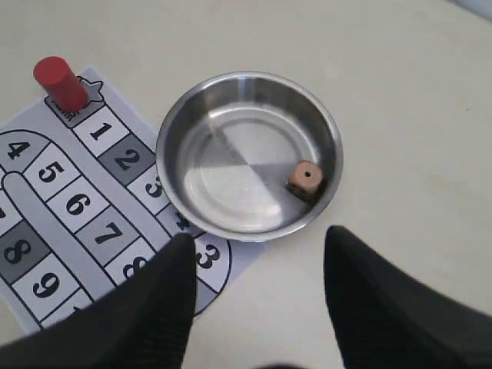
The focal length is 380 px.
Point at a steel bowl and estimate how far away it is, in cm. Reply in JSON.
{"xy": [234, 136], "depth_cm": 42.1}
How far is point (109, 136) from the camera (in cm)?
41.8
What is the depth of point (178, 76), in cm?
45.1
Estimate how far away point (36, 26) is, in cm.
47.2
